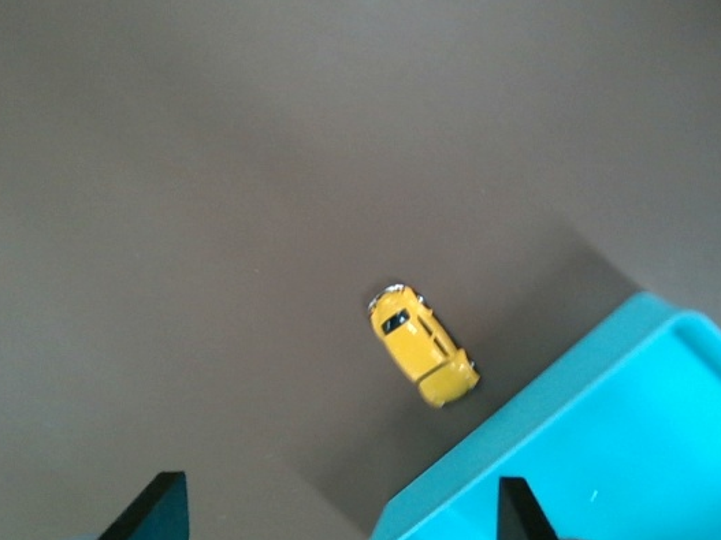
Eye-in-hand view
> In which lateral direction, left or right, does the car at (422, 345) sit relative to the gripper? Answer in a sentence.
Aligning the TCP with the car at (422, 345) requires a shift to the right.
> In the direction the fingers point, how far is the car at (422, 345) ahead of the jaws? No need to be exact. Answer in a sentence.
Counting only the direction the gripper points, the car at (422, 345) is ahead of the jaw tips by 25 cm.
